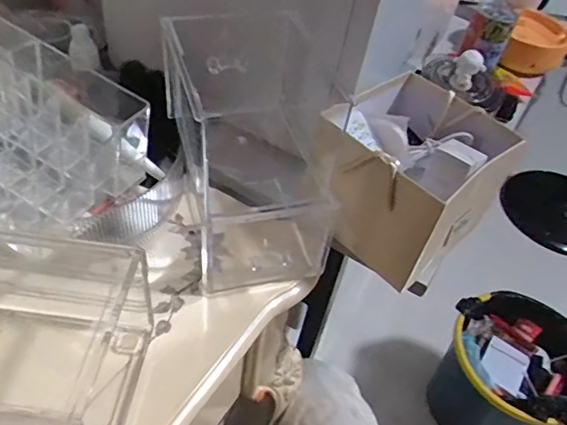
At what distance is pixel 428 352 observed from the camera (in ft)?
3.835

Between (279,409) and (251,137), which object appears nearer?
(251,137)

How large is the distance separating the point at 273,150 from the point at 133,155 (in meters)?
0.137

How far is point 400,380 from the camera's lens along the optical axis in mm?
1134

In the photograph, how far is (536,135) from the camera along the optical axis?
55.24 inches

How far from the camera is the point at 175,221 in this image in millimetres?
504

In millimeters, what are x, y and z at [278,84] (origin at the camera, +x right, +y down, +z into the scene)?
(-5, -115, 460)

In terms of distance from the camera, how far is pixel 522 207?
1.518m

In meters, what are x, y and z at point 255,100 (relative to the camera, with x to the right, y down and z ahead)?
(-0.025, -0.102, 0.461)

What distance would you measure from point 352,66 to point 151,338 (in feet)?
0.950

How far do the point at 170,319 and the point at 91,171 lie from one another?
0.454ft

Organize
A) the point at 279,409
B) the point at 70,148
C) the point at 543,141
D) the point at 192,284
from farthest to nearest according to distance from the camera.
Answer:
the point at 543,141, the point at 279,409, the point at 192,284, the point at 70,148

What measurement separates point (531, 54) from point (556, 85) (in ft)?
1.533

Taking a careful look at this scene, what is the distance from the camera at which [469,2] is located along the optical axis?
960 millimetres

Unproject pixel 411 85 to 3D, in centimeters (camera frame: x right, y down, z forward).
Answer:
(12.4, -12.3, 49.5)

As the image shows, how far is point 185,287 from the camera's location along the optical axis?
1.458ft

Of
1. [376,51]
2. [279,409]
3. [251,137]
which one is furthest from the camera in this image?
[376,51]

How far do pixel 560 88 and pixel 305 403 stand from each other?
3.064 ft

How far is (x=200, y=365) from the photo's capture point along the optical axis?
0.411 meters

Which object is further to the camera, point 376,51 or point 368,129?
point 376,51

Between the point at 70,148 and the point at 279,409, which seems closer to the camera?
the point at 70,148

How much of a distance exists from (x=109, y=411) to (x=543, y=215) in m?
1.485

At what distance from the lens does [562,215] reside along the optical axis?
156.0 cm
